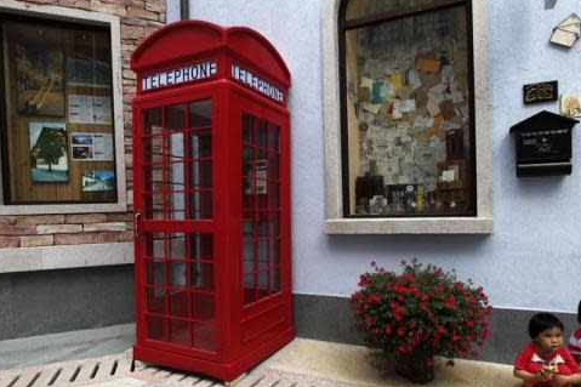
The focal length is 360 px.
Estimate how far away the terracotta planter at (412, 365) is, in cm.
291.2
